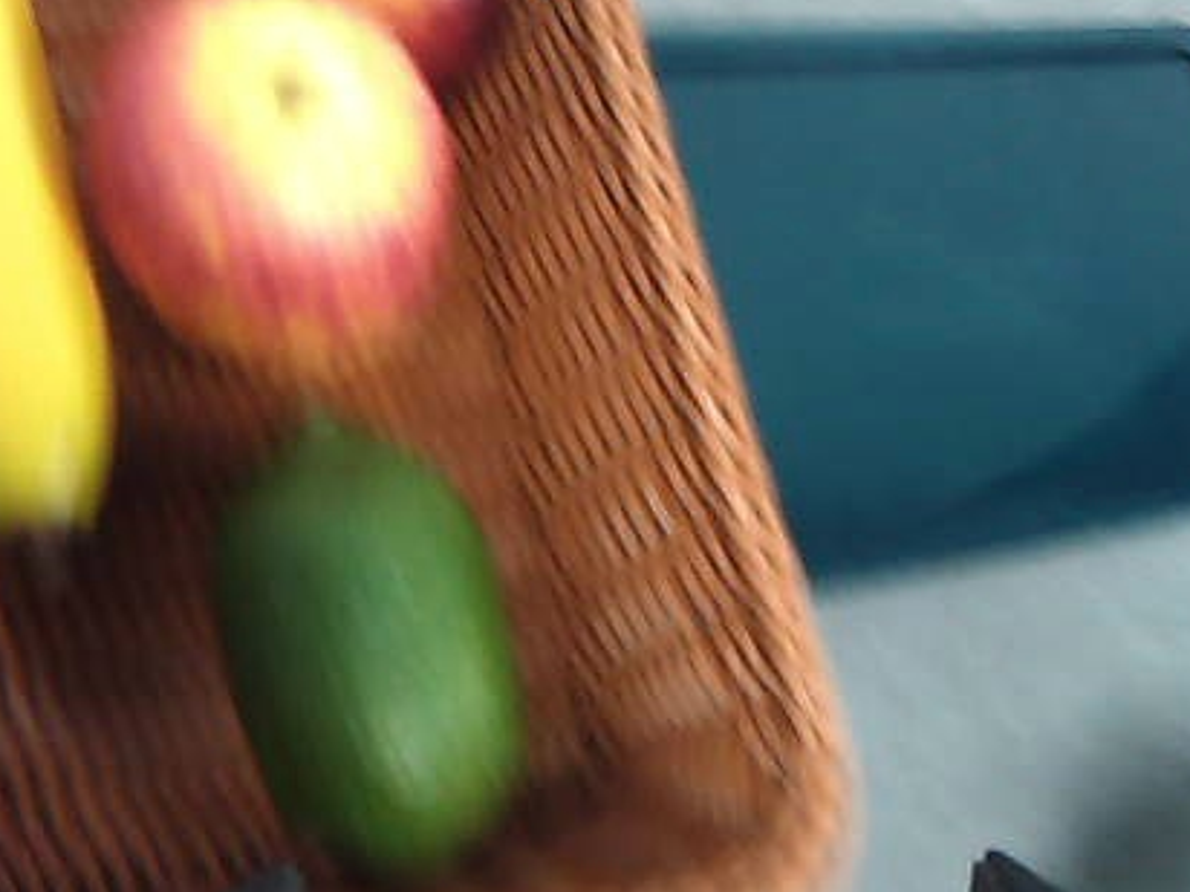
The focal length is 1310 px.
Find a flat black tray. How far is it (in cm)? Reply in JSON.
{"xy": [997, 293], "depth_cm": 39.1}
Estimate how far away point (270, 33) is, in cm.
24.5
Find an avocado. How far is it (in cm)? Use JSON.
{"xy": [368, 645], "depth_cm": 23.7}
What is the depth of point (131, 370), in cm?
28.8
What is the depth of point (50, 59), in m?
0.297
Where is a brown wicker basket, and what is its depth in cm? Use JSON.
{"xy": [752, 700], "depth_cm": 26.1}
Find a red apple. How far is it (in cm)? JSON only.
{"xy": [270, 163], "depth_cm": 24.0}
